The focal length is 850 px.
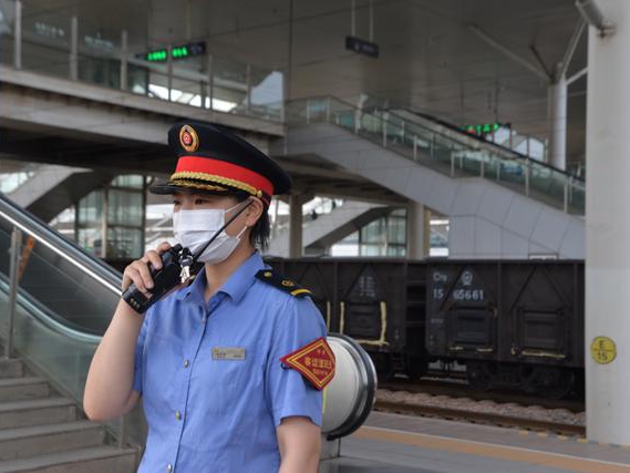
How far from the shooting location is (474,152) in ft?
78.8

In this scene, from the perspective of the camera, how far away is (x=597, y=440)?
9724 millimetres

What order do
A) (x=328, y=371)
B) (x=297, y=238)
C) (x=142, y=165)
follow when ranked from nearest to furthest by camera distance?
(x=328, y=371), (x=142, y=165), (x=297, y=238)

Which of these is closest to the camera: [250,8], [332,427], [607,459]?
[332,427]

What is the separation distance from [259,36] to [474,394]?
17952 millimetres

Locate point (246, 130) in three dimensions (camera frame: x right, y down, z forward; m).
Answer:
(-2.06, -3.19, 25.49)

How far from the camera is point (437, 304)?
48.5 ft

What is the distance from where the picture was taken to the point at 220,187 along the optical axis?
2.17 m

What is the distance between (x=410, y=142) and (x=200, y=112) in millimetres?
6270

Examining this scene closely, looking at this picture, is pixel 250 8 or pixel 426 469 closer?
pixel 426 469

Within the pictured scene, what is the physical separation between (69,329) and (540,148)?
43.2m

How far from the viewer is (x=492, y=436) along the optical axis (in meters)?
9.58

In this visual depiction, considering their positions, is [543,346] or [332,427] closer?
[332,427]

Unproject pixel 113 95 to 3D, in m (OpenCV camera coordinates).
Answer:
(-5.17, -3.61, 21.75)

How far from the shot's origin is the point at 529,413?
1247cm

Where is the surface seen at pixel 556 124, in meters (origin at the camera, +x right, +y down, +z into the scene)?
(8.10, -3.75, 28.43)

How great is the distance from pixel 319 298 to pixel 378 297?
4.29ft

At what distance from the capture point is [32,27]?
767 inches

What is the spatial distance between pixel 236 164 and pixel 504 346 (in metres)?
12.1

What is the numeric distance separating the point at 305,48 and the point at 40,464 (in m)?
25.6

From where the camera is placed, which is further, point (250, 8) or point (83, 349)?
point (250, 8)

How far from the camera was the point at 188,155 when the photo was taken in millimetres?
2248

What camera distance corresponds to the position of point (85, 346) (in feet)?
20.7
